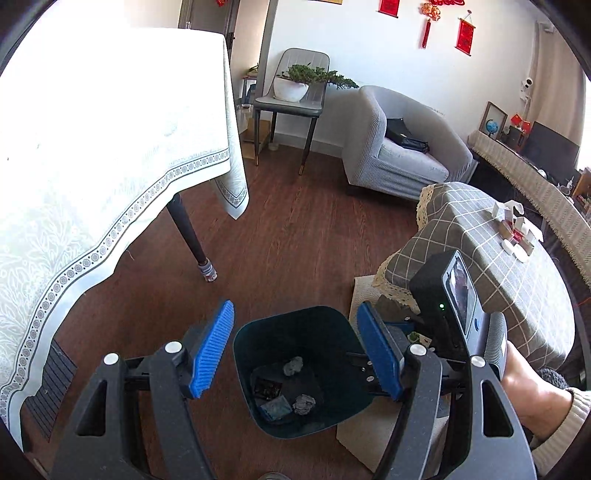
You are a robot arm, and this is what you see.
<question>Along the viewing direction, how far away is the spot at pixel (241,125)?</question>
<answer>It's 2019 millimetres away.</answer>
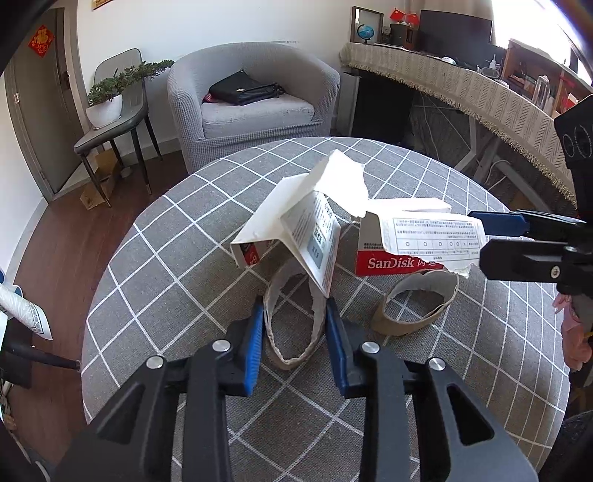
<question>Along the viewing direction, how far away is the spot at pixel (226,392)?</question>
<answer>It's 63 millimetres away.</answer>
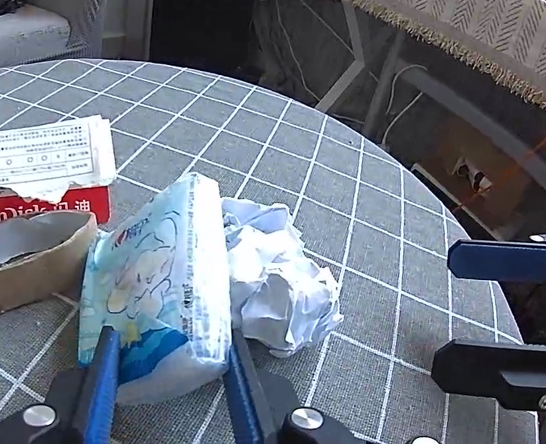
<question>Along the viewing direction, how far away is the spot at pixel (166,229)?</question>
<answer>It's 128 millimetres away.</answer>
